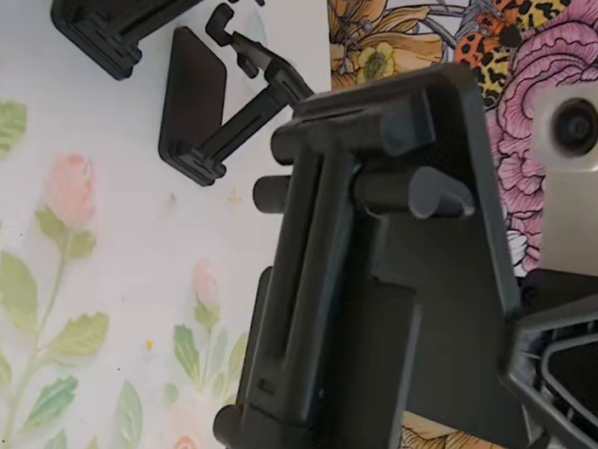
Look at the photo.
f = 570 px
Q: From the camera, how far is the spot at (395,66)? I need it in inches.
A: around 33.0 in
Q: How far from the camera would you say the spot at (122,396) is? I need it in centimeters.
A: around 40.8 cm
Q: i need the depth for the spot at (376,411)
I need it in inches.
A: around 5.6 in
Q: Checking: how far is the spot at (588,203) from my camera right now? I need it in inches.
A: around 9.6 in
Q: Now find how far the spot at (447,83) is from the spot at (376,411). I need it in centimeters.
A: around 8.2 cm
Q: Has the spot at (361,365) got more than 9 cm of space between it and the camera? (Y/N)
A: Y
